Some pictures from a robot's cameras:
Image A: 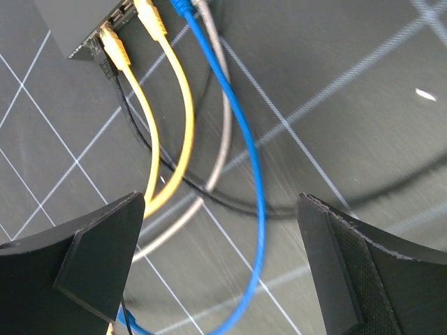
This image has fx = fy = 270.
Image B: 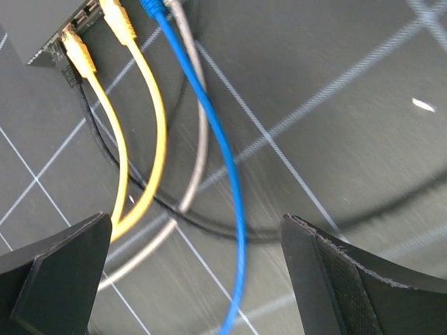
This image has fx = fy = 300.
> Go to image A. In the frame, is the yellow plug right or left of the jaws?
left
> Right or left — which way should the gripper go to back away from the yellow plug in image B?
right
